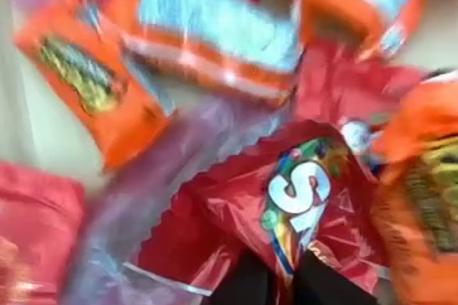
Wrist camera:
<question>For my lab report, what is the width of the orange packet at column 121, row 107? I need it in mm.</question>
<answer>25</answer>
